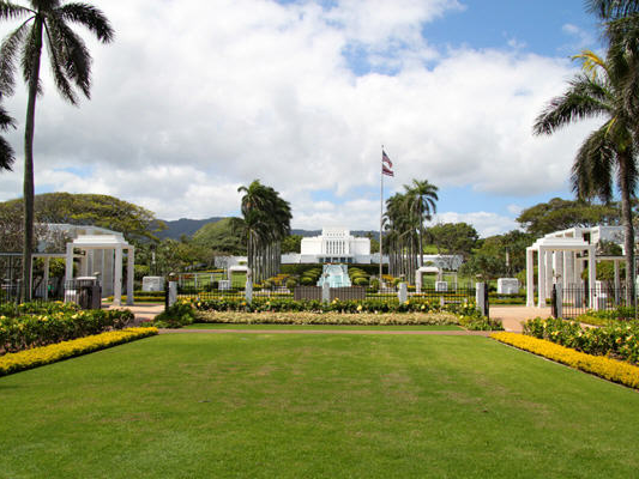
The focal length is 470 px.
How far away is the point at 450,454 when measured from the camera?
427 cm

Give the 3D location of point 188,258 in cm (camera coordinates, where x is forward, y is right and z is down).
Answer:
(4791, -1319, 188)

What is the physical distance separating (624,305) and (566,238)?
260 inches

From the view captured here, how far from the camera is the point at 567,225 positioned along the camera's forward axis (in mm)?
50032

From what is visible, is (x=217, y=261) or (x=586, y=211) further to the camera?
(x=217, y=261)

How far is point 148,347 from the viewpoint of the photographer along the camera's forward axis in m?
10.5

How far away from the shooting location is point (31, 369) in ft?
26.2

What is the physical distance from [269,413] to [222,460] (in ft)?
4.61

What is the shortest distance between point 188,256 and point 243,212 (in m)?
12.2

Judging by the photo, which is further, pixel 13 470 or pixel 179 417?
pixel 179 417

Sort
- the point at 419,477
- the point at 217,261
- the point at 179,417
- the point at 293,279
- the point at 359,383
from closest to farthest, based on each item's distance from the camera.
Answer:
the point at 419,477
the point at 179,417
the point at 359,383
the point at 293,279
the point at 217,261

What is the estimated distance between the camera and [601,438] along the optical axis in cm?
475

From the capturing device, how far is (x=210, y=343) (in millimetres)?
11342

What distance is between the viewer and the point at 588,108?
16671 millimetres

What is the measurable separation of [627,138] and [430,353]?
11497 mm

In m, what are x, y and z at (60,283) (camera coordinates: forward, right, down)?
(25.88, -14.06, 2.38)

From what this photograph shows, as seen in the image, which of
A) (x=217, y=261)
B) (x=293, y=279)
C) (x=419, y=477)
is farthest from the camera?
(x=217, y=261)

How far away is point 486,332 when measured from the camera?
13.8 meters

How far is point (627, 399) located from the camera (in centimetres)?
628

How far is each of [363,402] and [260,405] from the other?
1293 mm

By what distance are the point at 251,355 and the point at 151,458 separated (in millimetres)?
5344

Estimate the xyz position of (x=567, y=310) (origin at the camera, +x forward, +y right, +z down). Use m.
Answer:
(20.35, 10.80, 3.10)

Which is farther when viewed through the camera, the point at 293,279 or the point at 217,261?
the point at 217,261
